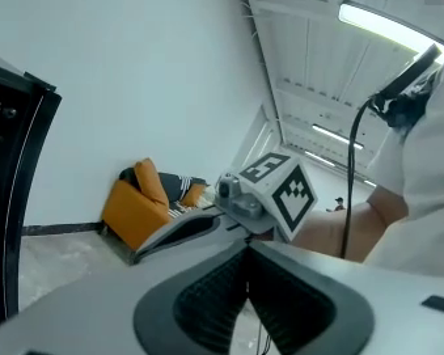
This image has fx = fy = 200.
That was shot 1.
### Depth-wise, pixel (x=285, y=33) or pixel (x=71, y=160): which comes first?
Pixel (x=71, y=160).

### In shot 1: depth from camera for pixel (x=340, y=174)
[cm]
Approximately 501 centimetres.

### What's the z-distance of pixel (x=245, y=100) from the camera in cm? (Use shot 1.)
Approximately 303 centimetres.

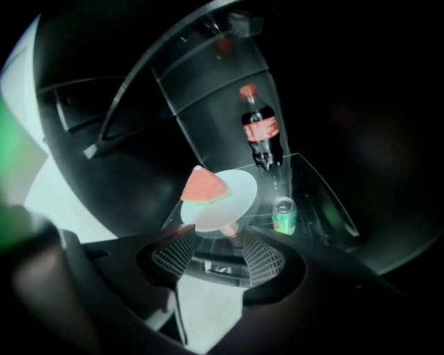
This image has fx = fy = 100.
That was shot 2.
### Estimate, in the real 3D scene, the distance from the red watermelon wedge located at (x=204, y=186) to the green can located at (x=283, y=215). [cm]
Approximately 19 centimetres.

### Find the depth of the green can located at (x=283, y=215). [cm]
Approximately 22 centimetres.

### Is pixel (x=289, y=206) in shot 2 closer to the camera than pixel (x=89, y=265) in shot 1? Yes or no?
Yes.

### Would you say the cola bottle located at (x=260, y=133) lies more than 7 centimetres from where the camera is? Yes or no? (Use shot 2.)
Yes.

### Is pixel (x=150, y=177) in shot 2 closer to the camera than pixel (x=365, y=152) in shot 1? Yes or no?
Yes.

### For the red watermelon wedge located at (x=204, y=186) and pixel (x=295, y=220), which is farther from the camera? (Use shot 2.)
Pixel (x=295, y=220).

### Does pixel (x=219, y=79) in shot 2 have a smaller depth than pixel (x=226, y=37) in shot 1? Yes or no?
Yes.

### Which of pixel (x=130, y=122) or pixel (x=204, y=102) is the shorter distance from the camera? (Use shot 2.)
Pixel (x=130, y=122).

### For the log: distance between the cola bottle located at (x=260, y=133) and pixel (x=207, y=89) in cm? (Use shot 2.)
Approximately 20 centimetres.

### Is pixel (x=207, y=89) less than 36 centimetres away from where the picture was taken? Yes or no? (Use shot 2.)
Yes.

